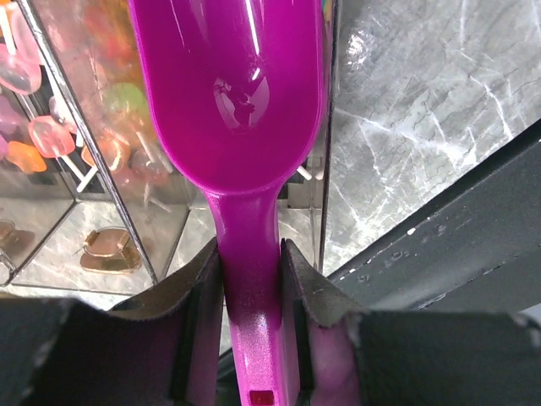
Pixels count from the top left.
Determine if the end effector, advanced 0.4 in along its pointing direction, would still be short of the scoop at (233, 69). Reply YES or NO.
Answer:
YES
